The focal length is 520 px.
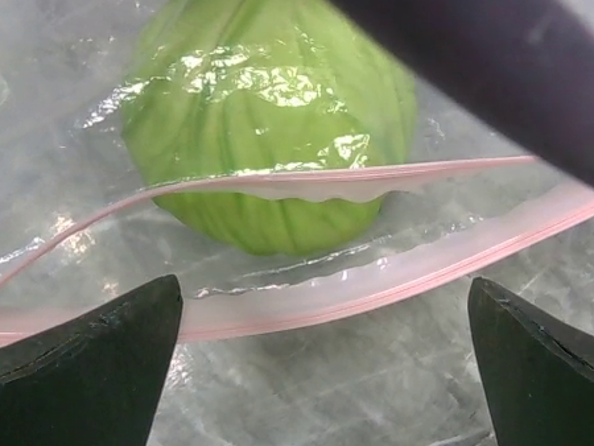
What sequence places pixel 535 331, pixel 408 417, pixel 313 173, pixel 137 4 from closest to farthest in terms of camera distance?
pixel 535 331 → pixel 313 173 → pixel 408 417 → pixel 137 4

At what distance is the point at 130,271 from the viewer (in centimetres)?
22.0

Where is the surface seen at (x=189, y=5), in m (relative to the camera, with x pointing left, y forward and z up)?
(0.032, 0.157, 0.064)

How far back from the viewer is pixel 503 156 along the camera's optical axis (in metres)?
0.221

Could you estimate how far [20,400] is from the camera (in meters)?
0.080

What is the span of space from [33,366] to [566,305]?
200 millimetres

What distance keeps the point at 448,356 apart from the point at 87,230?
15.9 cm

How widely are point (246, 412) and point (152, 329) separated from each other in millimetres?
94

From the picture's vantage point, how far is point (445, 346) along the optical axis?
8.29 inches

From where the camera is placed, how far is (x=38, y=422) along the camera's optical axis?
8.5cm

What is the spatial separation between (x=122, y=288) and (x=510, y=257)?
0.163m

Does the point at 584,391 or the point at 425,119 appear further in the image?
the point at 425,119

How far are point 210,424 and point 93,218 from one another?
3.85 inches

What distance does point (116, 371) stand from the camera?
11.2cm

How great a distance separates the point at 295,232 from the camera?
164 mm

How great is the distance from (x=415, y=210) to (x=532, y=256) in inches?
2.14

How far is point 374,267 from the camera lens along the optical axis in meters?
0.215

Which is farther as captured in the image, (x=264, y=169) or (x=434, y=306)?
(x=434, y=306)

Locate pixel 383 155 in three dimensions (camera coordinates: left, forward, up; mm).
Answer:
(-26, 153, 20)

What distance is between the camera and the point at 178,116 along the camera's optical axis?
6.01 inches

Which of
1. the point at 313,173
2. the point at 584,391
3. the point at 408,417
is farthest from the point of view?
the point at 408,417

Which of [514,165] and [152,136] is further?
[514,165]

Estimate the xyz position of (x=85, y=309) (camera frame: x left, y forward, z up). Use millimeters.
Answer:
(86, 219, -35)
